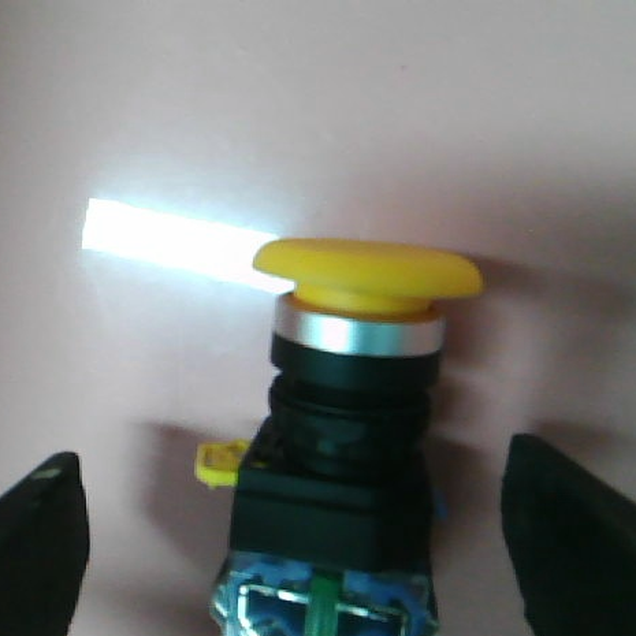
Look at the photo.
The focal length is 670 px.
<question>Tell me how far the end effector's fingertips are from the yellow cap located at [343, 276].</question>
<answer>Roughly 3.9 centimeters.</answer>
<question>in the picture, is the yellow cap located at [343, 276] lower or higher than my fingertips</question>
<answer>Higher.</answer>
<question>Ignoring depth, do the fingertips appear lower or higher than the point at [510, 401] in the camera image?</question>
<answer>Lower.</answer>
